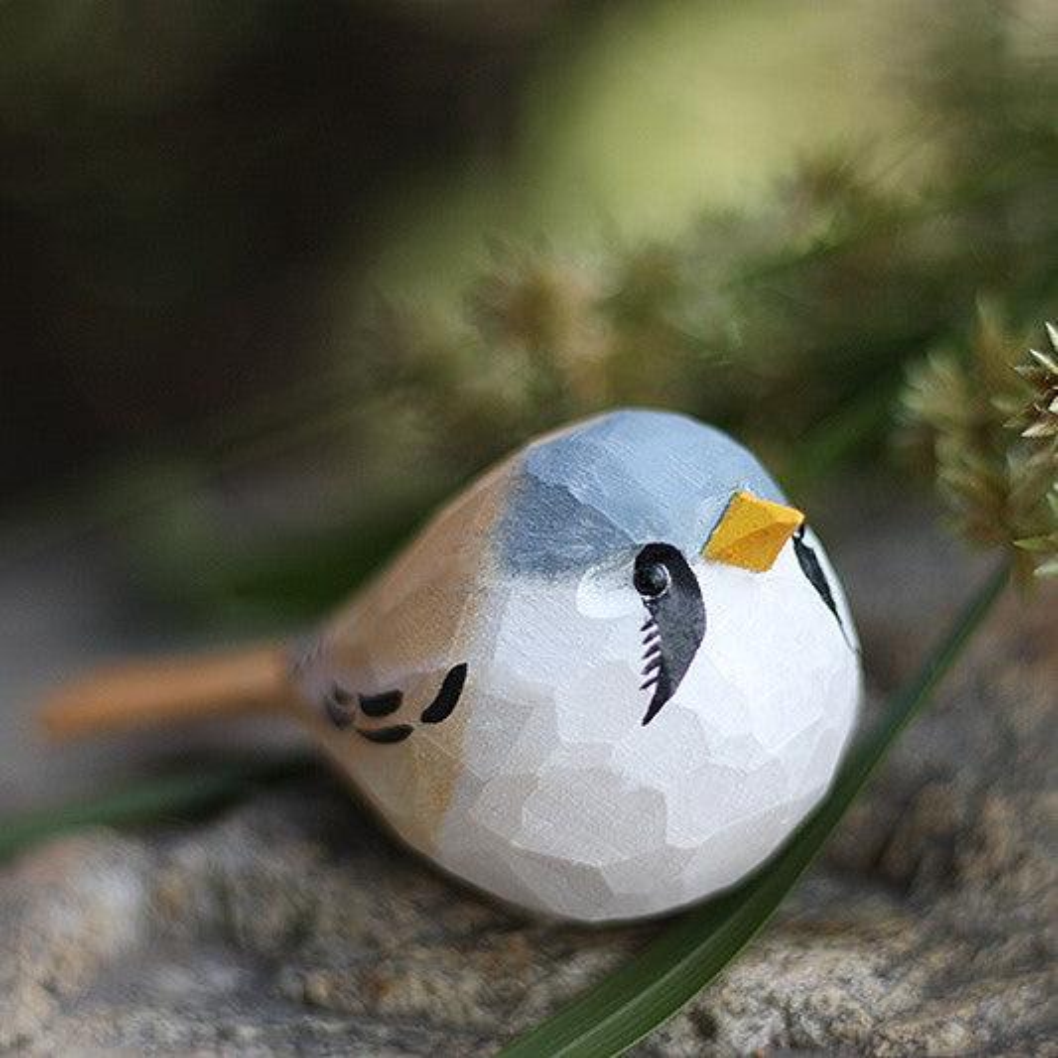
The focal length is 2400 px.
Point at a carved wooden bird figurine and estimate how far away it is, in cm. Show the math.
Position in the image: (570, 671)
Endpoints: (58, 731), (856, 642)
Apparent size = sqrt((856 - 58)**2 + (731 - 642)**2) = 803 px
True size ~ 7.8 cm
Distance from the camera = focal length * true size / apparent size = 2400 * 7.8 / 803 = 23.3 cm
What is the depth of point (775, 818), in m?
0.24
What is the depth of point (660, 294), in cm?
28.3
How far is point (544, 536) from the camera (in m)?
0.23
